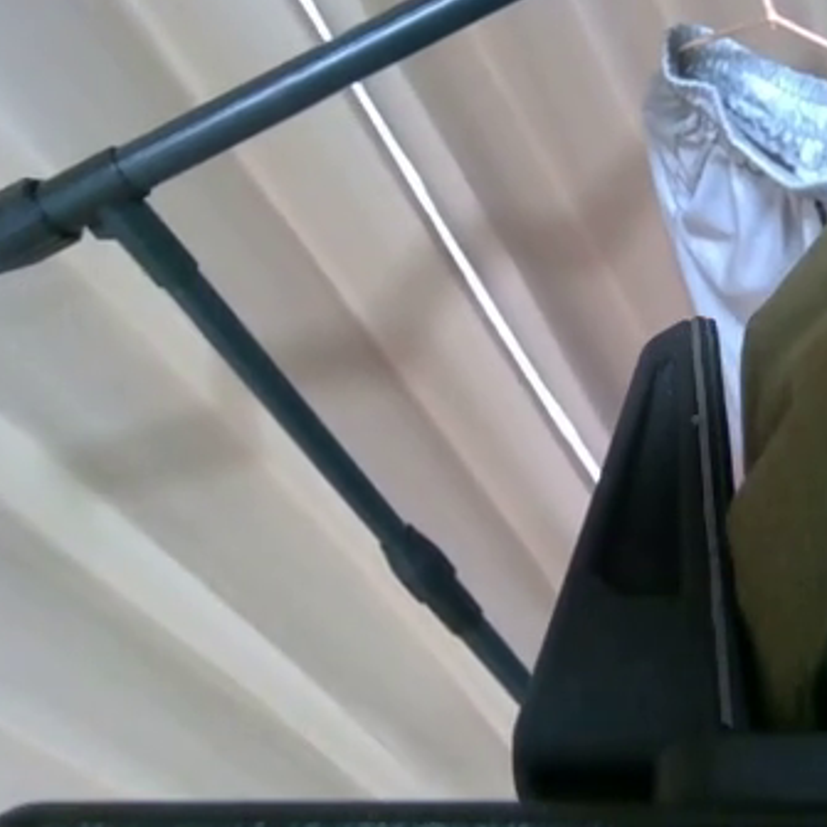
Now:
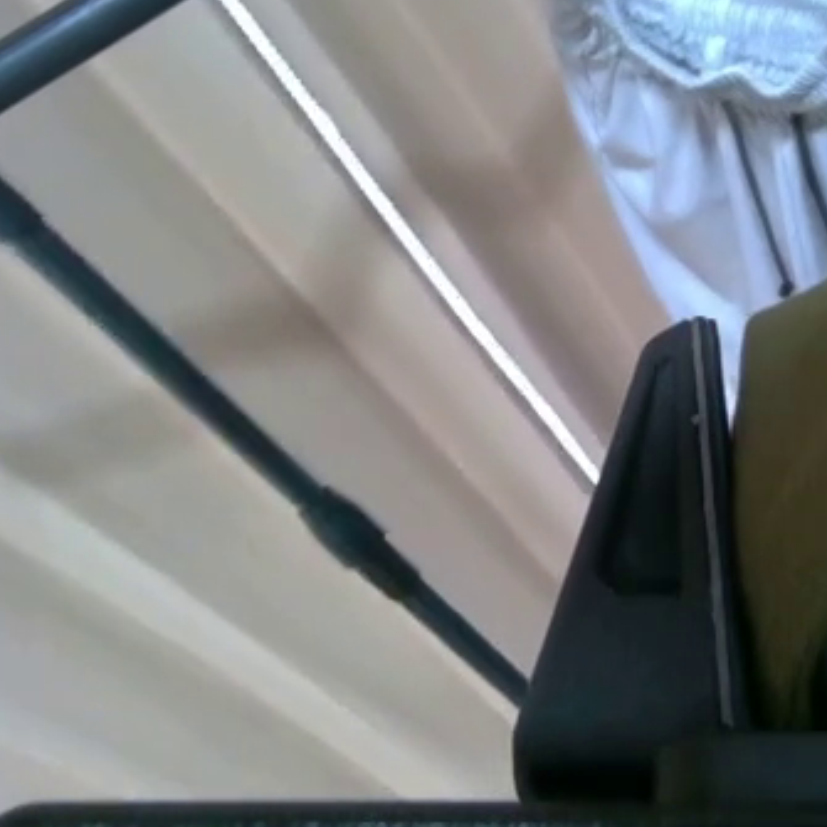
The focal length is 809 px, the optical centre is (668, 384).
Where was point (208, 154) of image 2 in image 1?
[303, 195]
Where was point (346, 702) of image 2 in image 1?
[360, 719]
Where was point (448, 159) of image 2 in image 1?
[521, 212]
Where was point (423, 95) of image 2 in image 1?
[505, 152]
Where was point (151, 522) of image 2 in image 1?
[201, 534]
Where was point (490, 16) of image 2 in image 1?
[574, 84]
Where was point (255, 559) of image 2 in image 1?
[293, 575]
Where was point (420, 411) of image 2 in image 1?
[467, 443]
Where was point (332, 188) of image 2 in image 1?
[412, 233]
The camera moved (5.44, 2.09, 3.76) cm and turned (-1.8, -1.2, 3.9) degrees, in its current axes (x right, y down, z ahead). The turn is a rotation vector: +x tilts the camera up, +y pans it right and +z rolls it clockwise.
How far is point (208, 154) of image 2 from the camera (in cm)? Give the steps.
In image 1: (303, 195)
Lens distortion: small
With the camera's turn undone = (303, 195) rotated by (1.8, 1.2, -3.9) degrees = (308, 195)
Shift in x = 308 − 208 = 100 px
Pixels from centre = 308 − 668 = -360 px
Depth = (focal length × move right − pixels from centre × move ahead) ÷ shift = (809 × 5.44 − (-360) × 3.76) ÷ 100 = (4400.96 − (-1353.6)) ÷ 100 = 5754.56 ÷ 100 = 57.5 cm
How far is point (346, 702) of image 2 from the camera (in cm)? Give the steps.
In image 1: (360, 719)
Lens distortion: small
With the camera's turn undone = (360, 719) rotated by (1.8, 1.2, -3.9) degrees = (405, 706)
Shift in x = 405 − 346 = 59 px
Pixels from centre = 405 − 668 = -263 px
Depth = (focal length × move right − pixels from centre × move ahead) ÷ shift = (809 × 5.44 − (-263) × 3.76) ÷ 59 = (4400.96 − (-988.88)) ÷ 59 = 5389.84 ÷ 59 = 91.4 cm
